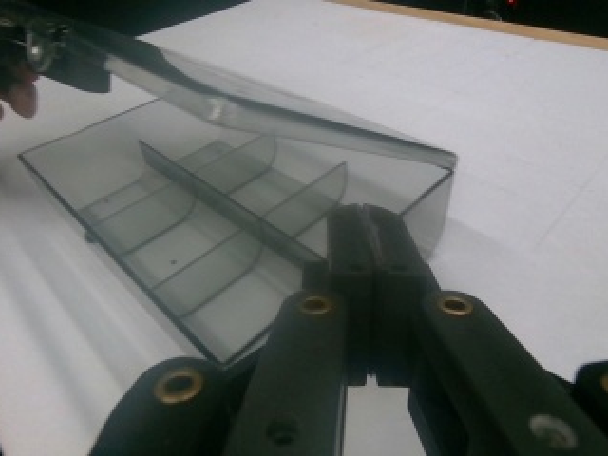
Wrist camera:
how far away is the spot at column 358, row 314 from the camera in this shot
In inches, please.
Looks like 3.1in.
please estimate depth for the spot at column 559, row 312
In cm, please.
About 16.5cm from the camera.
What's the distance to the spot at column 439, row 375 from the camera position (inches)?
About 2.4in from the camera.
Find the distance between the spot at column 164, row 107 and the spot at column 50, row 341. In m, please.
It's about 0.150m.
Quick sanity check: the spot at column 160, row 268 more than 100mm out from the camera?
yep
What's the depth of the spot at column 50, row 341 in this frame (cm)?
Close to 18.4cm.
